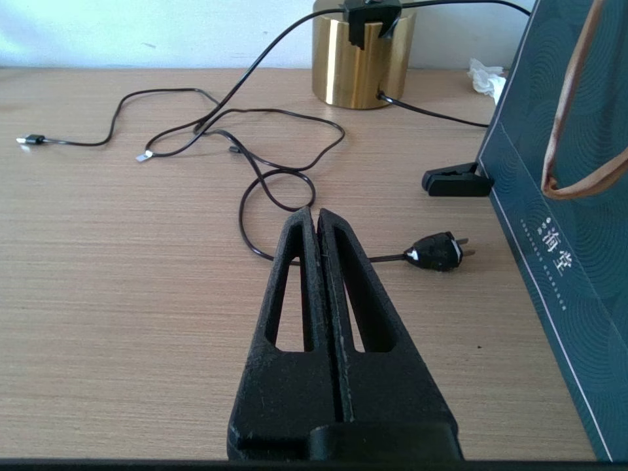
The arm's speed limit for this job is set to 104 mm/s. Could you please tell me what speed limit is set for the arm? The arm's speed limit is set to 104 mm/s.
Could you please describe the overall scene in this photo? The view looks over a light wood-grain tabletop, with a black gripper reaching in from the bottom edge. Thin black cables lie loosely across the table, near a shiny gold-coloured cylindrical object and a small black clip-like item. On the right stands a dark teal item with a brown strap and white characters printed on it.
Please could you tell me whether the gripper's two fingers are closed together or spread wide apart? The gripper's two fingers are closed together.
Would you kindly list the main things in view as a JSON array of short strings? ["black gripper", "black cables", "black plug with metal prongs", "gold-coloured cylindrical object", "small black clip-like item", "dark teal item with a brown strap", "crumpled white item", "wood-grain tabletop"]
What distance is the point at [69, 100] from the camera at (cm)? 52
